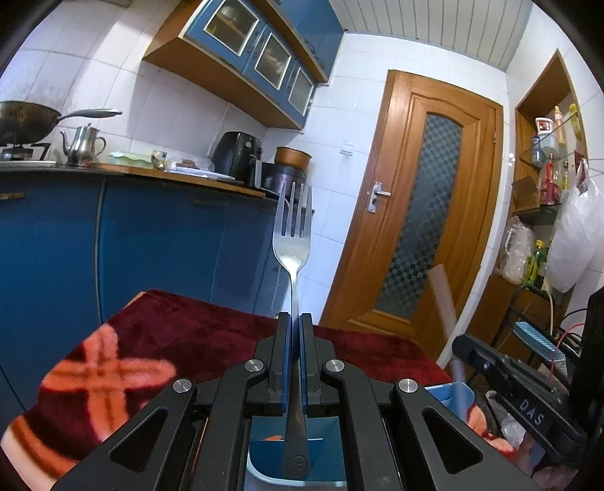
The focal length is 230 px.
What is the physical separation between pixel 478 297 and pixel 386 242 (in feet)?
2.20

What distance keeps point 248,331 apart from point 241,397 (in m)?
0.29

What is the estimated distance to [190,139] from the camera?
40.14 inches

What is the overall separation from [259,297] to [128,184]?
94.5cm

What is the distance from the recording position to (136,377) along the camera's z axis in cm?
17.7

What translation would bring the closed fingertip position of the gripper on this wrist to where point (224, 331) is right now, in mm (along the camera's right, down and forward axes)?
(-106, 73, 190)

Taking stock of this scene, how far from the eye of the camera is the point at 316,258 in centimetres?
150.8

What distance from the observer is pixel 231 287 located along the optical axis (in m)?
0.99

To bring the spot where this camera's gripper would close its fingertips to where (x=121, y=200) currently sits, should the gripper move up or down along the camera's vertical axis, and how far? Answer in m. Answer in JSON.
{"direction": "up", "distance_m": 0.172}

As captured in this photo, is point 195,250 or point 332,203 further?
point 332,203

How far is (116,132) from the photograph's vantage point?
64.4 cm

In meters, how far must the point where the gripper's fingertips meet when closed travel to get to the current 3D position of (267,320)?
0.27

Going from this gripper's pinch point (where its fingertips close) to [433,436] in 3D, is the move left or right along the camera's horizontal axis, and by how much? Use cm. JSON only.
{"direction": "right", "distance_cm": 4.3}

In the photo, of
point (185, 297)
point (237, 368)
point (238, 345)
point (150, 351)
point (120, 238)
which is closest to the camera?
point (237, 368)

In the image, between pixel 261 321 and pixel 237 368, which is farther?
pixel 261 321

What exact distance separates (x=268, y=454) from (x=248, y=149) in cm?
113.7

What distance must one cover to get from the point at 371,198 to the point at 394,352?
1.02 m

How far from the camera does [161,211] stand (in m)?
0.55

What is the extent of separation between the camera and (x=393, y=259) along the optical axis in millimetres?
1260

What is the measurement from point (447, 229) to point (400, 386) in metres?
1.38

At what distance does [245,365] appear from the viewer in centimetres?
7.7

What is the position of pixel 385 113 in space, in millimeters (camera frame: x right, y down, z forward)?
(541, -892, 1154)

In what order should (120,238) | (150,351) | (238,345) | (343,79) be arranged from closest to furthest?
(150,351) → (238,345) → (120,238) → (343,79)

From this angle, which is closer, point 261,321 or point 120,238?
point 261,321

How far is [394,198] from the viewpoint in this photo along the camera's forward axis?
47.35 inches

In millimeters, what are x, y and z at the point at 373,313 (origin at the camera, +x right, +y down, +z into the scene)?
(458, 328, 1326)

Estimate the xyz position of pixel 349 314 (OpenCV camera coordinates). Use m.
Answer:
(0.321, 0.343, 1.378)
